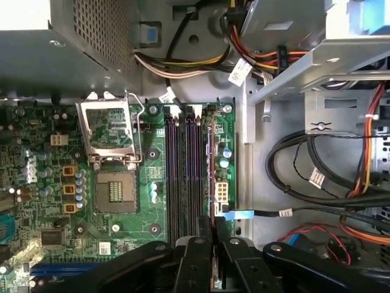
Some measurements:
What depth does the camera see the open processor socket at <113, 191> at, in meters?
0.238 meters.
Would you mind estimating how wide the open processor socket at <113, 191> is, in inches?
1.6 inches.
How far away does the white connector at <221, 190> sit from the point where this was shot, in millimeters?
228 millimeters.
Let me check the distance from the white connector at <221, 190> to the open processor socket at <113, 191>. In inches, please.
4.2 inches.
